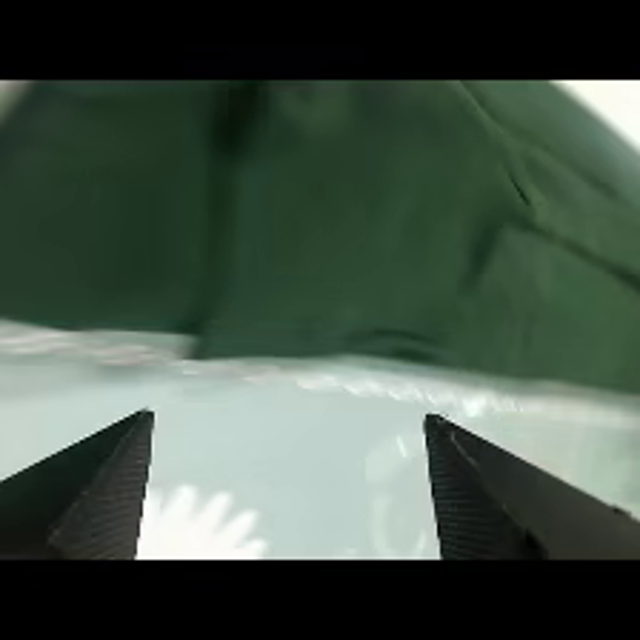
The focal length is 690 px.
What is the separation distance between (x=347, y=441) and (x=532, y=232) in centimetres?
18.2

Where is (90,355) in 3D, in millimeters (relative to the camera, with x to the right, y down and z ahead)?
(-78, 9, 259)

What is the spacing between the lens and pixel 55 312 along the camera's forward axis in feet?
0.810

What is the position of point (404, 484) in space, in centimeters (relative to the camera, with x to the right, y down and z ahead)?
(6.2, 8.9, 40.0)

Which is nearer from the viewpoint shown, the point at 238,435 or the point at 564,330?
the point at 238,435

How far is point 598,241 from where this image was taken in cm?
48.1

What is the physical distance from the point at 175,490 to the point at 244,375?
0.058 meters

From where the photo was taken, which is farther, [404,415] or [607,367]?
[607,367]

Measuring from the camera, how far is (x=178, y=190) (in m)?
0.268

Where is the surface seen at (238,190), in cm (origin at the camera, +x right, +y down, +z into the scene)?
(-2.5, -5.9, 28.5)

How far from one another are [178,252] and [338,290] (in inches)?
3.59

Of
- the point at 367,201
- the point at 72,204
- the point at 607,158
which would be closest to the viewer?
the point at 72,204

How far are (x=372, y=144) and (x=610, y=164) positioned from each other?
0.227 m

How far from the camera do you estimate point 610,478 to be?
575 mm

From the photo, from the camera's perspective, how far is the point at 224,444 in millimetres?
309

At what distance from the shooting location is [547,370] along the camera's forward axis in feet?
1.558

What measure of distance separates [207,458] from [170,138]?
0.451 ft

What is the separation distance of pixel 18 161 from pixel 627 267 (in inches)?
17.49

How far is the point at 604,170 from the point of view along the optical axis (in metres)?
0.465

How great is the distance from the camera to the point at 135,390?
274 millimetres

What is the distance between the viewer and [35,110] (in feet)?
0.750

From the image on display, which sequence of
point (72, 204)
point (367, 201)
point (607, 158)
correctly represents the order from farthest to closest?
1. point (607, 158)
2. point (367, 201)
3. point (72, 204)

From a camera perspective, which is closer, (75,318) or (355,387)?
(75,318)
